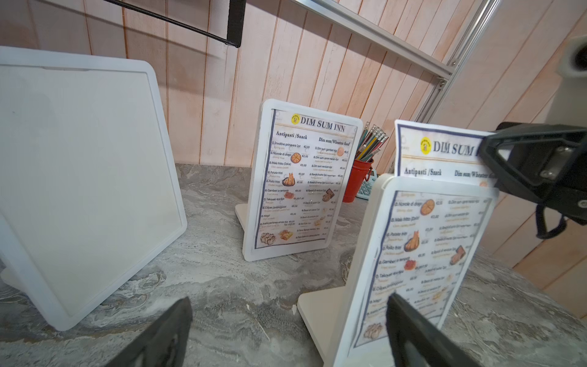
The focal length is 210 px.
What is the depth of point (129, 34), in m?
0.364
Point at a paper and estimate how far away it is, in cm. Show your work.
Pixel: (437, 154)
Edge pixels: (442, 180), (448, 127)
Apparent size = √((448 - 442)² + (180 - 127)²) = 53 px
Actual size ≈ 3.7 cm
Distance = focal length × actual size / apparent size = 210 × 3.7 / 53 = 14.7 cm
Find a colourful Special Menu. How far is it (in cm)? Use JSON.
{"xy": [310, 143], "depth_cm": 27.0}
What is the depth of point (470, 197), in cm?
18.3
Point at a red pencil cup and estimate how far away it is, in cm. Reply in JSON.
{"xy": [361, 170], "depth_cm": 49.0}
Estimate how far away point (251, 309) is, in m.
0.258
